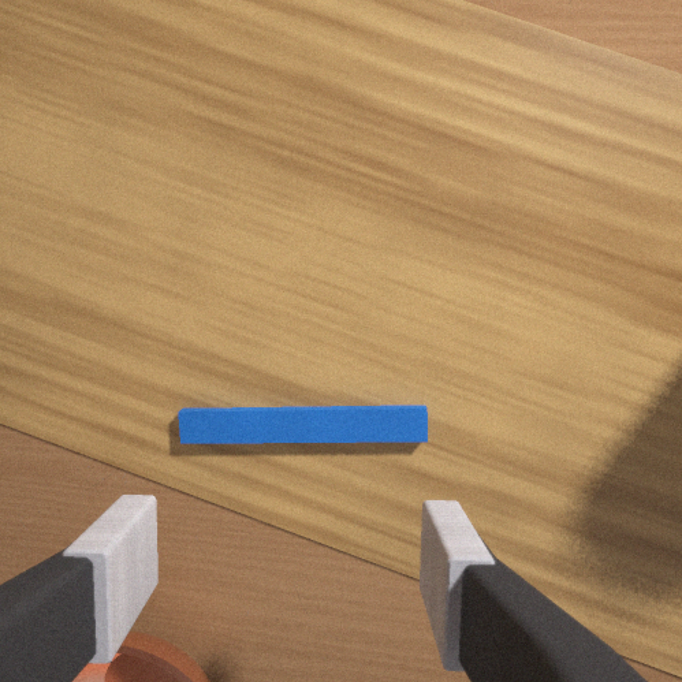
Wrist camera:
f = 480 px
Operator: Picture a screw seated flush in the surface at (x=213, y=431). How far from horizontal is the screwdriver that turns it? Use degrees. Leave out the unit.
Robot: 90
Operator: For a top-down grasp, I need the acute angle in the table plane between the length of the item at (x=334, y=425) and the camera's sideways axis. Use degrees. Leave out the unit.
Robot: 2
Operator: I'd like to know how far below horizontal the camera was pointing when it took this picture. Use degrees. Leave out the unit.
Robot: 81
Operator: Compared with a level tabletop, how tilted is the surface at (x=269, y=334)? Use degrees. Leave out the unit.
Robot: 0
